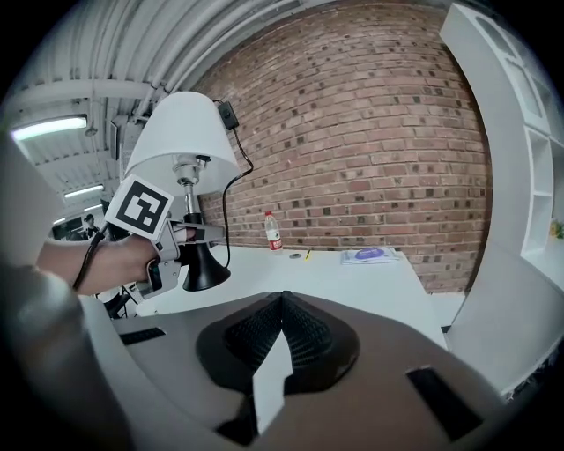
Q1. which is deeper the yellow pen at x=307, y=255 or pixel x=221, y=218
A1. pixel x=221, y=218

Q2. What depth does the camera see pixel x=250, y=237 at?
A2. about 101.6cm

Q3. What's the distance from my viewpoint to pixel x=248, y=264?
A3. about 61.7cm

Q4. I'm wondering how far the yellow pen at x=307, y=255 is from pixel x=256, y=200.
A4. about 51.6cm

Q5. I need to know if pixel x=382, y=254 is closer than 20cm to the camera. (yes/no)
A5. no

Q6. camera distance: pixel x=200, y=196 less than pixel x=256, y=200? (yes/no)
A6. no

